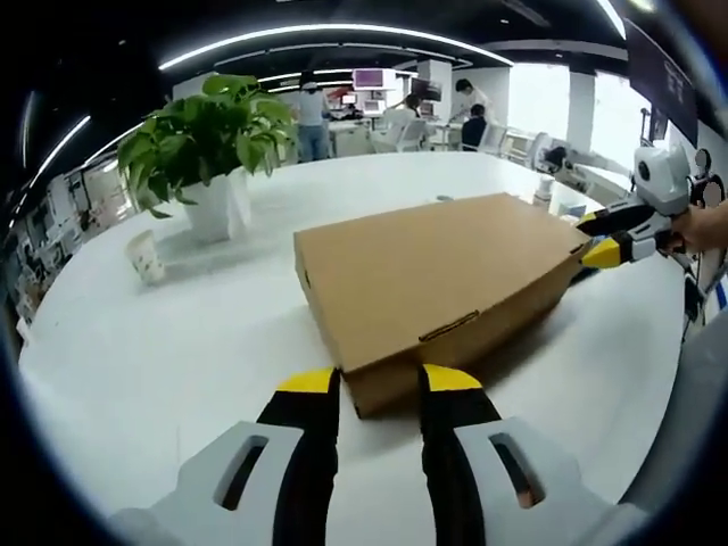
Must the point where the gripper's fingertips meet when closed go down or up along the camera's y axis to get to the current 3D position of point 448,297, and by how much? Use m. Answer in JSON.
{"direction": "up", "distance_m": 0.031}

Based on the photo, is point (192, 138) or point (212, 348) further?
point (192, 138)

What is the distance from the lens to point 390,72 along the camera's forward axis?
8.667 feet

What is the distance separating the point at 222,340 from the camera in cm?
22.0

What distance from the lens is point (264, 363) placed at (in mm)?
203

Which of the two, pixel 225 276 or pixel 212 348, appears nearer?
pixel 212 348

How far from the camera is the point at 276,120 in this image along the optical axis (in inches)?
15.42

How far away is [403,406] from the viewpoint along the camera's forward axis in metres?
0.170

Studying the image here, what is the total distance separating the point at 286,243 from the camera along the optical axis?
37.9cm

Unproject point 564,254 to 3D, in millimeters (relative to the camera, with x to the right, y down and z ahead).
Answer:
(171, -8, 168)

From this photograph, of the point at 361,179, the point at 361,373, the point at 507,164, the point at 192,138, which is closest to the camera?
the point at 361,373

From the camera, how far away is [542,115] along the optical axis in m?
3.544

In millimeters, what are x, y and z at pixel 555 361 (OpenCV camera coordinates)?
(189, 102, 184)

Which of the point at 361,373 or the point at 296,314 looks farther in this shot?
the point at 296,314

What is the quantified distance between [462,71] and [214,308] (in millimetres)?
7497

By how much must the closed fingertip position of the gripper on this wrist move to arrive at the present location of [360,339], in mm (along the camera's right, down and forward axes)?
(-5, -13, -10)

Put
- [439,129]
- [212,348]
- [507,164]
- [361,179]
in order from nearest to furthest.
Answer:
[212,348] → [361,179] → [507,164] → [439,129]

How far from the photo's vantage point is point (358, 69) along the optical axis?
2.536 meters

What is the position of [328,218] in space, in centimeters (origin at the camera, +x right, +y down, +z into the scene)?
(-8.9, -8.5, 45.0)

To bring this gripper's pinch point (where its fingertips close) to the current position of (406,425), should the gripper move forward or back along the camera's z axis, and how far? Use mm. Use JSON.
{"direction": "forward", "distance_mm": 32}

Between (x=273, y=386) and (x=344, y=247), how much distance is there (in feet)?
0.462

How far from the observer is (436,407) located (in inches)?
2.78

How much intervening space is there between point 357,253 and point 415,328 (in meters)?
0.078

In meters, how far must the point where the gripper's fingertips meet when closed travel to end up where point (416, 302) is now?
0.040

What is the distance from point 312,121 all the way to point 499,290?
9.036ft

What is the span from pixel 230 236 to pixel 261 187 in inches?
12.99

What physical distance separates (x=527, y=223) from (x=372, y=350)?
0.210 metres
